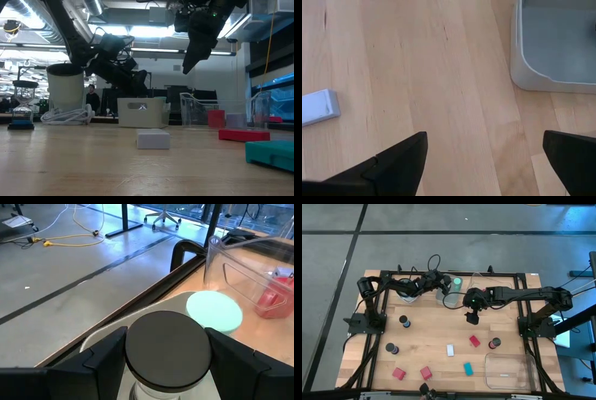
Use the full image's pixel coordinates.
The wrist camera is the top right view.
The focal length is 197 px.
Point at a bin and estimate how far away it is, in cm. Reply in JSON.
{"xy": [591, 48], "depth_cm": 27.3}
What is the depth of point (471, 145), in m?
0.252
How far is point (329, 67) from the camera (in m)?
0.266
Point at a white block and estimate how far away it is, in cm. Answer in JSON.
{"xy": [308, 108], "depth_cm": 24.0}
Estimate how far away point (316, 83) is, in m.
0.262
